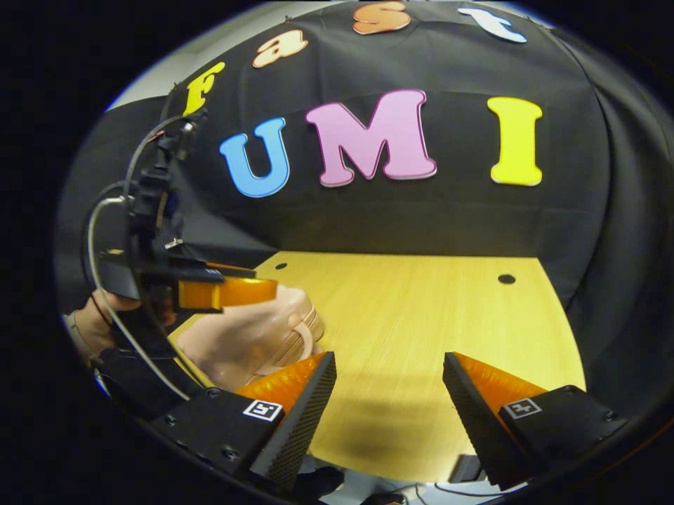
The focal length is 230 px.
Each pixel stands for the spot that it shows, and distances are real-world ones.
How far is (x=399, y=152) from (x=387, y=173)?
0.269 ft

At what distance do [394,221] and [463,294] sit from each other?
0.34 meters

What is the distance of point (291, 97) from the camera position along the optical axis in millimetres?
581

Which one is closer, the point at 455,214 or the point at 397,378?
the point at 397,378

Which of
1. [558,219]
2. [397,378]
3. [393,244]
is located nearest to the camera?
[397,378]

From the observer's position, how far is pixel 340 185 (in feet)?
2.31

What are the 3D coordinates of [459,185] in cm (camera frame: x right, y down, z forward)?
(33.3, -21.9, 53.5)

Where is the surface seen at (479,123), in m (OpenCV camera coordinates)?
(0.346, -0.397, 0.405)

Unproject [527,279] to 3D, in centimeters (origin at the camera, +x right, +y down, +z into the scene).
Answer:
(55.1, 8.9, 47.9)

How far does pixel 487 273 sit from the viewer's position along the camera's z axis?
1.866 feet

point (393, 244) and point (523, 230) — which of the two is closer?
point (523, 230)

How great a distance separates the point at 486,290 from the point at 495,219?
0.25 m

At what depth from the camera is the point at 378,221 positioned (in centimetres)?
73.6

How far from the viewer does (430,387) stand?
316mm

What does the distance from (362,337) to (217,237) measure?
93.1 cm

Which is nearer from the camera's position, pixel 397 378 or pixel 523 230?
pixel 397 378

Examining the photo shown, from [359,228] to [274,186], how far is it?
376 mm

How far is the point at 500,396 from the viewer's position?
0.201 feet

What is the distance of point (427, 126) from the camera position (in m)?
0.48

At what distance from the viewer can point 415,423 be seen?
25.5 cm

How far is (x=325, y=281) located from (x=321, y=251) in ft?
0.74

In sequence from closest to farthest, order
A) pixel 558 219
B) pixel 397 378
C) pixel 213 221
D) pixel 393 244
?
pixel 397 378 → pixel 558 219 → pixel 393 244 → pixel 213 221

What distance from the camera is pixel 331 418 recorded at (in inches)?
12.08
